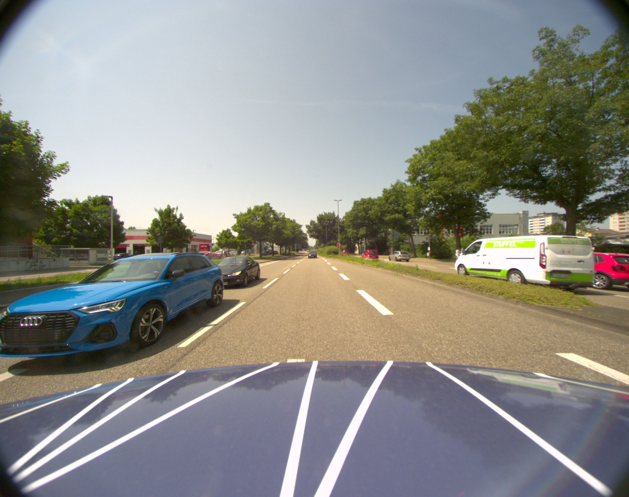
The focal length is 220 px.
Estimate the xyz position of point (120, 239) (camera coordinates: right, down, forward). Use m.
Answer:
(-26.94, -1.53, 30.53)

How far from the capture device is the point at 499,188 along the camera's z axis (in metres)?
20.9

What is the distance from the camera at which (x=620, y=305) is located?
6.44m

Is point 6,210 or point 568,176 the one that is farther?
point 568,176

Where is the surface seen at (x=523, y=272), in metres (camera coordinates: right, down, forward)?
(7.35, 0.78, 7.80)

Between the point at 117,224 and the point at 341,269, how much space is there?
107 feet

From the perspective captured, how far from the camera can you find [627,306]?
6.43 m

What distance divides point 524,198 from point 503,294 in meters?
20.0

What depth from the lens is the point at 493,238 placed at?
6846cm

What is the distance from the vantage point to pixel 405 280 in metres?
11.1

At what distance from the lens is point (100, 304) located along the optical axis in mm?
3324

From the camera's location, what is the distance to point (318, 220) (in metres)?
76.6

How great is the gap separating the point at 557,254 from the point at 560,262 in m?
0.28

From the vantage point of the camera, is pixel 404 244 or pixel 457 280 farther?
pixel 404 244

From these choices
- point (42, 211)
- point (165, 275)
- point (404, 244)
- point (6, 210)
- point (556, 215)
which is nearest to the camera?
point (165, 275)

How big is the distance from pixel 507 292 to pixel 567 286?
2.09 metres

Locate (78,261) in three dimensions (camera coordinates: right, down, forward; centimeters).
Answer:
(-2387, 107, 2227)

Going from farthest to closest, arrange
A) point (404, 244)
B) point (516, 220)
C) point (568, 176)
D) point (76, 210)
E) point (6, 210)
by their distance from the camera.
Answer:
point (516, 220), point (404, 244), point (76, 210), point (568, 176), point (6, 210)

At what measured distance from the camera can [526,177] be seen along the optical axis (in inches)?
600

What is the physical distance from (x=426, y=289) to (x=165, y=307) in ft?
27.5

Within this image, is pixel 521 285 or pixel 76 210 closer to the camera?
pixel 521 285

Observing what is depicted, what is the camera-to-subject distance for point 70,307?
10.6 ft

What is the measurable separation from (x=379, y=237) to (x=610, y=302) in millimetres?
53942
